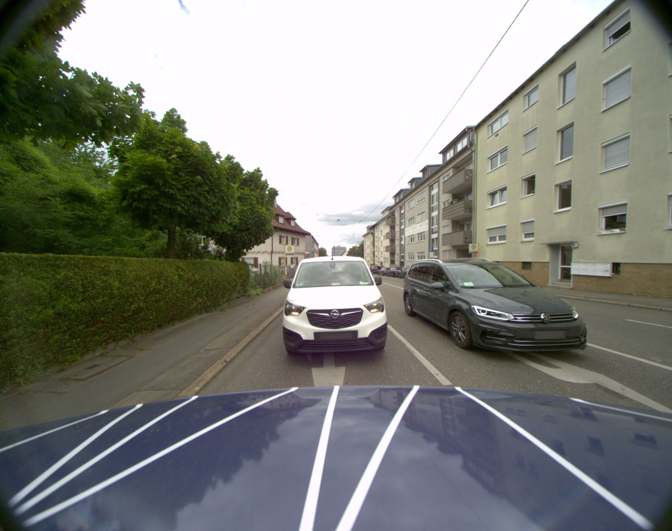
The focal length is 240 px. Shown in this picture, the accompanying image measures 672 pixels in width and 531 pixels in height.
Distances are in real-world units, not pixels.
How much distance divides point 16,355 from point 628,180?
18.6 meters

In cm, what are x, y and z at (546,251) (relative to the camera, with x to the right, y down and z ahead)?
(1253, -98, 1413)

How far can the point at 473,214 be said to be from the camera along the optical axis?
2110 centimetres

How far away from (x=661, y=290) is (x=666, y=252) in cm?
151

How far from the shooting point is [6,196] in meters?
6.90

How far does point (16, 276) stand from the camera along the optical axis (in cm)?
288

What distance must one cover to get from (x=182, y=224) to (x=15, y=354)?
143 inches

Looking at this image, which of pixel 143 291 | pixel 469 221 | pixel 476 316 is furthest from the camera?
pixel 469 221

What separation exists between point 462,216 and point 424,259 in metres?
11.3

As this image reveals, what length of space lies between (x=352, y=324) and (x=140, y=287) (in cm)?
418

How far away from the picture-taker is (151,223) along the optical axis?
5.15 meters

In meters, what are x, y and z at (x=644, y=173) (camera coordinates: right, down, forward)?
(12.63, -3.87, 9.70)

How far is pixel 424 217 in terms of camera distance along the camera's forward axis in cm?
3247

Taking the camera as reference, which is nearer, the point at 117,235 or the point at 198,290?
the point at 198,290

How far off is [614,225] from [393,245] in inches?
1520

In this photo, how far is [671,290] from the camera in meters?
9.00

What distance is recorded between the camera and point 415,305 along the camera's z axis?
6221 mm

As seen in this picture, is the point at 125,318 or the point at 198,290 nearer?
the point at 125,318

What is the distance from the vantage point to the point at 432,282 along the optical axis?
5.84 meters

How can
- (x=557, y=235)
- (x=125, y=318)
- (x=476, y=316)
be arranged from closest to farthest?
(x=476, y=316) → (x=125, y=318) → (x=557, y=235)

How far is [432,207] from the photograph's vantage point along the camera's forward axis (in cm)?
3022

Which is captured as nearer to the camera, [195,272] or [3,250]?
[195,272]

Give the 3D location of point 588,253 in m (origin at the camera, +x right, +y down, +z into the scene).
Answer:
(12.61, -0.74, 11.83)
